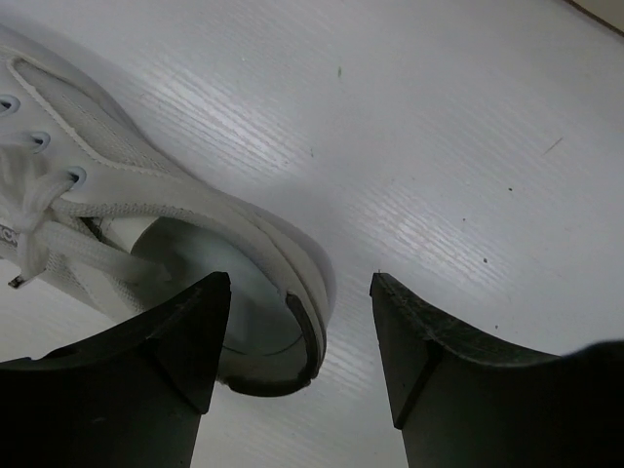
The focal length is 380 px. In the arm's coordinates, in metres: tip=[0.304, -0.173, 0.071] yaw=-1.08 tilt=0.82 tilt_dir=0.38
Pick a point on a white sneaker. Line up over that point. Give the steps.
White sneaker: pixel (102, 218)
Where the gripper would land: (299, 280)
Gap right in the image ≈ -0.065 m
Gap up in the image ≈ 0.025 m
Image right, in the arm's axes = (cos(yaw), sin(yaw)) = (cos(-1.08), sin(-1.08)) = (0.471, -0.882)
Image up, in the arm's axes = (-sin(yaw), cos(yaw)) = (0.882, 0.471)
Move = gap right × image right + gap up × image up = -0.065 × (0.471, -0.882) + 0.025 × (0.882, 0.471) = (-0.009, 0.069) m
New position = tip + move = (0.304, -0.173) + (-0.009, 0.069) = (0.295, -0.104) m
Length of the move = √((-0.009)² + 0.069²) = 0.070 m
Lined up already (within 0.02 m)? 0.070 ≥ 0.02, so no
